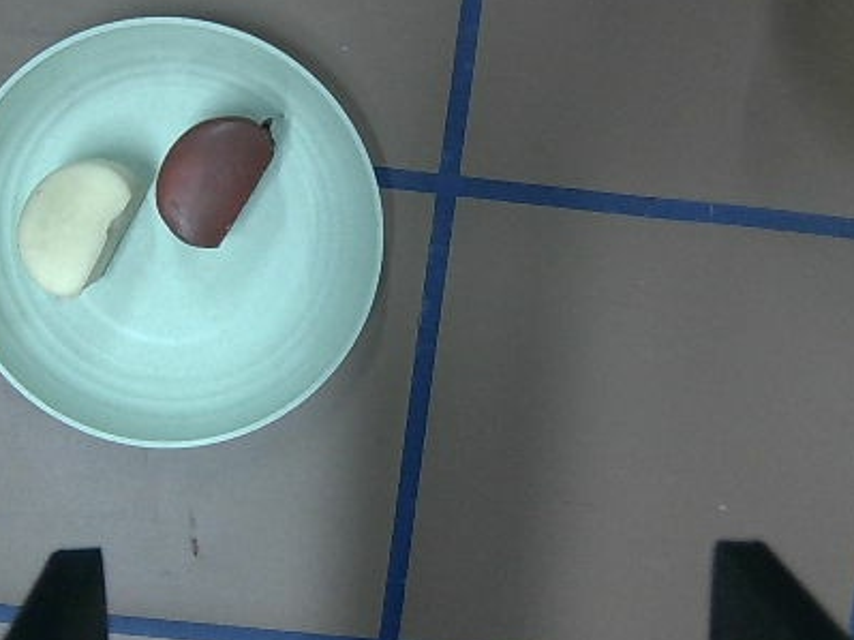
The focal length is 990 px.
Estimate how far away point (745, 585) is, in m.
0.134
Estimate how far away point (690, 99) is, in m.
0.479
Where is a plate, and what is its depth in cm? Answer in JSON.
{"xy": [191, 371], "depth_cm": 48.2}
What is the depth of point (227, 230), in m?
0.443
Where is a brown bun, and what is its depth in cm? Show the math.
Position in the image: (206, 178)
Opposite edges: (173, 233), (244, 118)
Span in the image = sqrt((244 - 173)**2 + (233 - 118)**2) = 135 px
True span ~ 6.0 cm
Depth = focal length * true span / span in the image = 990 * 6.0 / 135 = 44.0 cm
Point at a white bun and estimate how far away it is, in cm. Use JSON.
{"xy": [75, 227], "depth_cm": 43.7}
